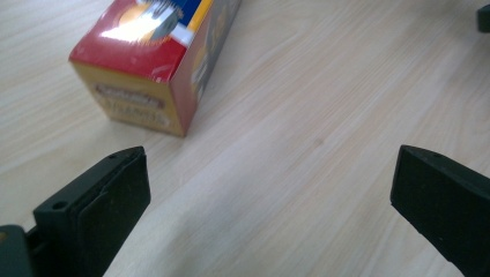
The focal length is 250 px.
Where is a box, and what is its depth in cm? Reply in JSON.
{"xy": [143, 57], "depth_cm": 12.5}
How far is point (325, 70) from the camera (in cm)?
20.6
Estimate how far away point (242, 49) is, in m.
0.208
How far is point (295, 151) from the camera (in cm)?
16.8
